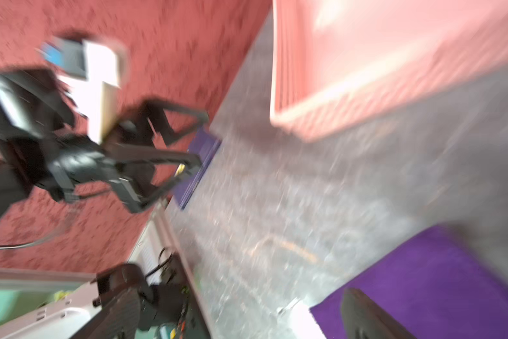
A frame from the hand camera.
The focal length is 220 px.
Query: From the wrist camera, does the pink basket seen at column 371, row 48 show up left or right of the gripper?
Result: Right
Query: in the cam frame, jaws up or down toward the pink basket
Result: Up
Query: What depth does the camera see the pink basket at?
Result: About 11.8 inches
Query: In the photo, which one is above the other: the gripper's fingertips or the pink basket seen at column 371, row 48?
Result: The pink basket seen at column 371, row 48
